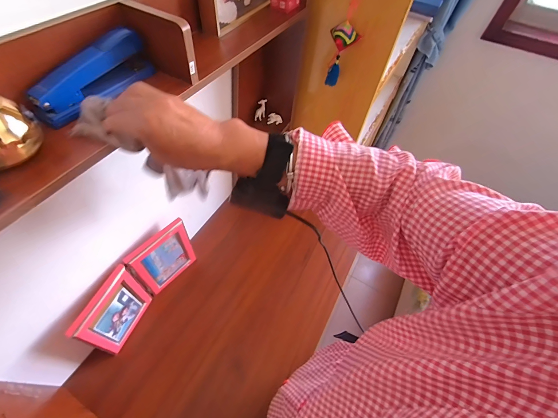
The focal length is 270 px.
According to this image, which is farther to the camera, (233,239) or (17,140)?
(233,239)

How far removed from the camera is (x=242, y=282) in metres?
0.734

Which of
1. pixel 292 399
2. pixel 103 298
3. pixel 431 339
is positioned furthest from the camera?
pixel 103 298

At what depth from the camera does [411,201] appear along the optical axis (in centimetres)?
27.6

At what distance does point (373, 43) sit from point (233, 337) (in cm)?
73.1

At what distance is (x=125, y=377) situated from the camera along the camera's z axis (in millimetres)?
610

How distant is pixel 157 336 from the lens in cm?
66.6

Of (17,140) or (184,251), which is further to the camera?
(184,251)

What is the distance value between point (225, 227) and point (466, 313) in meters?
0.675

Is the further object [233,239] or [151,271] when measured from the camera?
[233,239]

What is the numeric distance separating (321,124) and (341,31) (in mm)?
232

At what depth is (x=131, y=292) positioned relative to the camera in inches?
24.01

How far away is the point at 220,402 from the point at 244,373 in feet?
0.237

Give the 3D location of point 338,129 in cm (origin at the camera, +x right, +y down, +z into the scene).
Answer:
(7.1, -9.6, 33.3)

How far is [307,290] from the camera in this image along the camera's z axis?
2.374 feet

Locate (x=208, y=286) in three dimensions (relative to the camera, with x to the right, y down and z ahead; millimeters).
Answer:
(-191, 208, 737)

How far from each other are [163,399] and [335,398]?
0.496 metres

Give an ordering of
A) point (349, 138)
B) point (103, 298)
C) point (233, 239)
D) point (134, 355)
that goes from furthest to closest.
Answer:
1. point (233, 239)
2. point (134, 355)
3. point (103, 298)
4. point (349, 138)

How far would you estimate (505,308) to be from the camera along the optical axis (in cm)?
17.9

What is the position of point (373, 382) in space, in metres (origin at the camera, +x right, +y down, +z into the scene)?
(0.084, 0.155, 0.247)

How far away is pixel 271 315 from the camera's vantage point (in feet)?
2.254

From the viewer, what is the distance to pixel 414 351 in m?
0.250

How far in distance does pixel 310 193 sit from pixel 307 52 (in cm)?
51.3
